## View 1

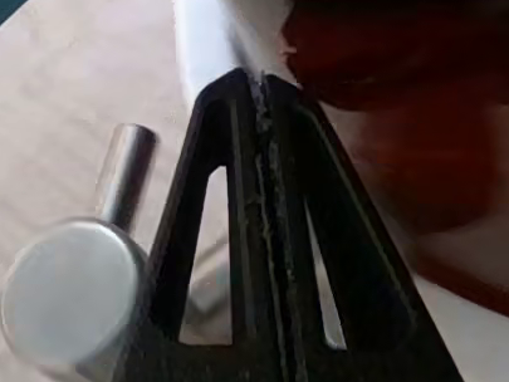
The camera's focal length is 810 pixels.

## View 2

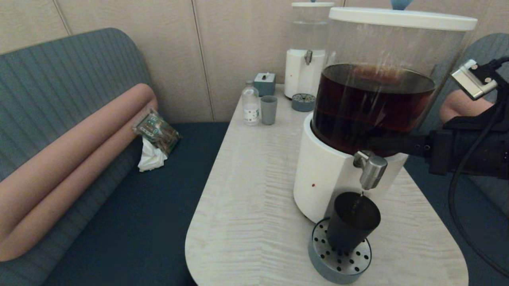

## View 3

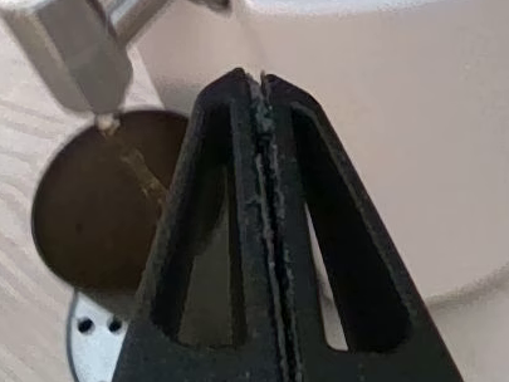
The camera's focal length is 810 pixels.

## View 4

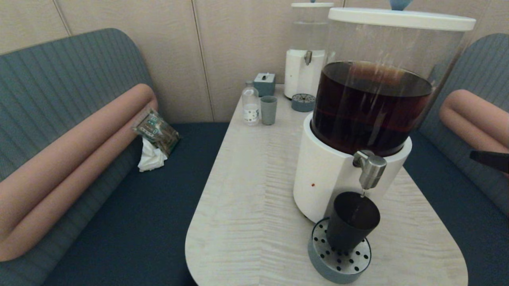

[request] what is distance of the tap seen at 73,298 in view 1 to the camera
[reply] 4.9 inches
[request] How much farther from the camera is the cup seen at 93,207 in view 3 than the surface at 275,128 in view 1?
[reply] 7.1 inches
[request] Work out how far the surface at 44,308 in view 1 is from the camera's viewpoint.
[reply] 5.0 inches
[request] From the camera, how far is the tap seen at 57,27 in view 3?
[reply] 7.9 inches
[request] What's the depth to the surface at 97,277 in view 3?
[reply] 11.1 inches
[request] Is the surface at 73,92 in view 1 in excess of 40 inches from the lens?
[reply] no
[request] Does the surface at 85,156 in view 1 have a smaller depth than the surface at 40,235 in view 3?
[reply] no
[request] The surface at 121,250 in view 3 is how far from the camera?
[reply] 11.2 inches
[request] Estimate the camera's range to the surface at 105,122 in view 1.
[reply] 18.6 inches
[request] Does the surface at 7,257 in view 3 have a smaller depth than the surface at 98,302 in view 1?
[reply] no
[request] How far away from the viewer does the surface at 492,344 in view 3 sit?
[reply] 16.0 inches
